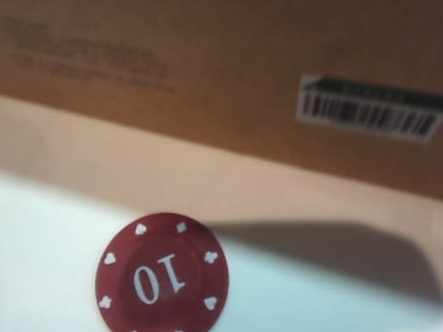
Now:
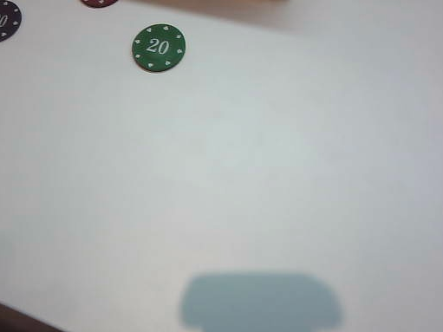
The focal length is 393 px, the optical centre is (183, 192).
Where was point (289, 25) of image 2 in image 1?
out of view
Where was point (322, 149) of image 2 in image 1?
out of view
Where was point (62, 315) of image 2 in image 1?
out of view
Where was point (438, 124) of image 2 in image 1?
out of view
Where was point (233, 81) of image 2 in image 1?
out of view
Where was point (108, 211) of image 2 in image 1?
out of view
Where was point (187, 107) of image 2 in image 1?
out of view
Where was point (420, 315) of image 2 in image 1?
out of view
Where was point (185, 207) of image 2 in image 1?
out of view
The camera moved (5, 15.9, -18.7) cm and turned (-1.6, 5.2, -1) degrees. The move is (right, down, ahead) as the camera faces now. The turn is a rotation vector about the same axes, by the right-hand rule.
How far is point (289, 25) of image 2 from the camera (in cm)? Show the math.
Match in image 1: out of view, so can't triangulate
Depth: about 27.9 cm
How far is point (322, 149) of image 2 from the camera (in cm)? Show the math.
Match in image 1: out of view, so can't triangulate
Depth: about 24.9 cm
